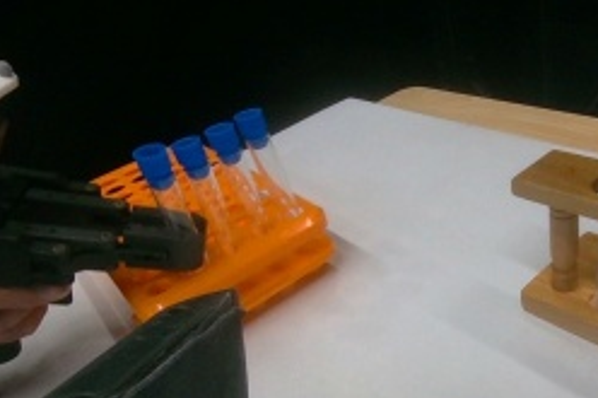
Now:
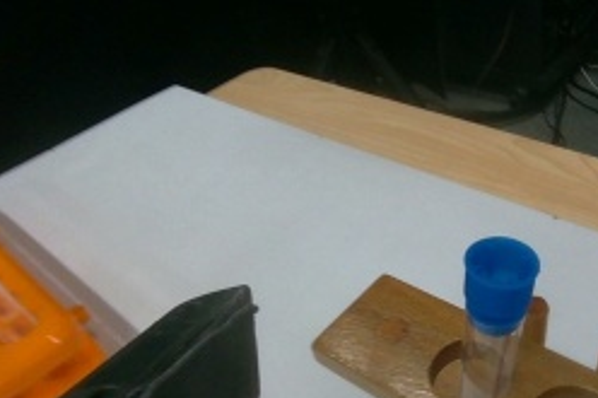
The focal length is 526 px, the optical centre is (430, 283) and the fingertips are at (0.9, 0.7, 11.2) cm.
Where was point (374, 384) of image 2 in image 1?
[556, 195]
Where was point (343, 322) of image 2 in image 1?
[531, 169]
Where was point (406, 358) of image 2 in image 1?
[575, 182]
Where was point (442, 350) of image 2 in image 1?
out of view
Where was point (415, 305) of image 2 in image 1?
[578, 161]
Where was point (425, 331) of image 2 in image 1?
[586, 171]
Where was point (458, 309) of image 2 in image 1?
out of view
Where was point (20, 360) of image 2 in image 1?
[287, 233]
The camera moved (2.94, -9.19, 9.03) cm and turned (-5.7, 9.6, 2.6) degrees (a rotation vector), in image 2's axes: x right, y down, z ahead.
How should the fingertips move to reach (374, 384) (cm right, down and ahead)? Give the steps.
In image 1: (556, 195)
Lens distortion: small
Corrected for the turn = (556, 195) rotated by (5.7, -9.6, -2.6) degrees = (462, 139)
Parallax in y = 139 - 384 = -245 px
Pixels from centre = 139 - 283 = -144 px
Depth = (focal length · move down - pixels from centre · move ahead) / parallax = (526 · (-9.19) - (-144) · 9.03) / (-245) = (-4833.94 - (-1300.32)) / (-245) = -3533.62 / (-245) = 14.4 cm
Right of the camera = (x - centre x) · depth / focal length = (374 - 430) · 14.4 / 526 = -1.5 cm
Down from the camera = (y - centre y) · depth / focal length = (384 - 283) · 14.4 / 526 = 2.8 cm
From the fingertips = (right, down, depth) - fingertips = (-1.5, 2.8, 14.4) - (0.9, 0.7, 11.2) = (-2.4, 2.1, 3.2) cm
Between the fingers? no
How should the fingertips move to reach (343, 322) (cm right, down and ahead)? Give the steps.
In image 1: (531, 169)
Lens distortion: small
Corrected for the turn = (531, 169) rotated by (5.7, -9.6, -2.6) degrees = (437, 113)
Parallax in y = 113 - 322 = -209 px
Pixels from centre = 113 - 283 = -170 px
Depth = (focal length · move down - pixels from centre · move ahead) / parallax = (526 · (-9.19) - (-170) · 9.03) / (-209) = (-4833.94 - (-1535.1)) / (-209) = -3298.84 / (-209) = 15.8 cm
Right of the camera = (x - centre x) · depth / focal length = (343 - 430) · 15.8 / 526 = -2.6 cm
Down from the camera = (y - centre y) · depth / focal length = (322 - 283) · 15.8 / 526 = 1.2 cm
From the fingertips = (right, down, depth) - fingertips = (-2.6, 1.2, 15.8) - (0.9, 0.7, 11.2) = (-3.5, 0.5, 4.6) cm
Between the fingers? no
